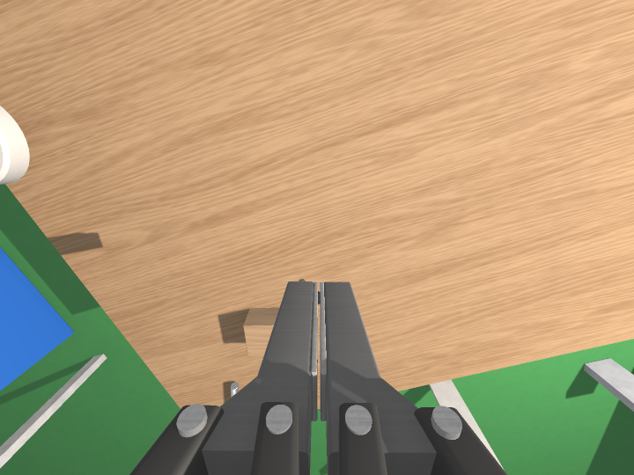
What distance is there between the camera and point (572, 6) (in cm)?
20.9

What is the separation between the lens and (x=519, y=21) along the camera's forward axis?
212mm

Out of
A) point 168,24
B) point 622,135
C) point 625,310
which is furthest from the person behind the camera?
point 625,310

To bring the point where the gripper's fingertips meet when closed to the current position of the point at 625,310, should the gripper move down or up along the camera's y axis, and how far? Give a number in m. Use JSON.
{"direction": "down", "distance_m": 0.076}

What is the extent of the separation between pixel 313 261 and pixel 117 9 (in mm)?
295

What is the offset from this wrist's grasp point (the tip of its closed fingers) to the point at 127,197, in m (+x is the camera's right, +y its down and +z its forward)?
(-0.210, -0.068, 0.173)

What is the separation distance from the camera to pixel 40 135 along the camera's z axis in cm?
24.1

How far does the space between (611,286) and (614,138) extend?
0.196 m

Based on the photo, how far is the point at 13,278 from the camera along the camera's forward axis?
4.051 ft

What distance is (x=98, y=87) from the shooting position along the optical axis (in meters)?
0.226

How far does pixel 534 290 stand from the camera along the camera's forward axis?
315 mm

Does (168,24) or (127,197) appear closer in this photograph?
(168,24)

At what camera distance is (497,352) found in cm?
35.4

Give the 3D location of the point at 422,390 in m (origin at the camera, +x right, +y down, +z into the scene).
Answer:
(0.722, 1.055, 1.647)

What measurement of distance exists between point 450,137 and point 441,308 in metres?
0.215

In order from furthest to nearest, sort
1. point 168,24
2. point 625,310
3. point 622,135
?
point 625,310, point 622,135, point 168,24

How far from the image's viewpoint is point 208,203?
0.879ft

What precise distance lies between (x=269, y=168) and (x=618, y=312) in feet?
1.655

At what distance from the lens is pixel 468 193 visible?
26.7cm

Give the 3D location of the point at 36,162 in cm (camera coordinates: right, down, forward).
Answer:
(-29.2, -7.8, 25.0)

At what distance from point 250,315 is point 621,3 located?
47.3 centimetres

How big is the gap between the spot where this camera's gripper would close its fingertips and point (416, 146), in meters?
0.223

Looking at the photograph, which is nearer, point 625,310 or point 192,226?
point 192,226

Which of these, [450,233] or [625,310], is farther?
[625,310]

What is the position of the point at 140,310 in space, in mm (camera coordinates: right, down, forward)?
(-234, 96, 319)

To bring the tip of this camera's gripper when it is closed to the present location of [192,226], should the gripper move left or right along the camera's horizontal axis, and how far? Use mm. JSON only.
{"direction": "left", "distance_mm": 145}

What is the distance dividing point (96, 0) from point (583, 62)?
438mm
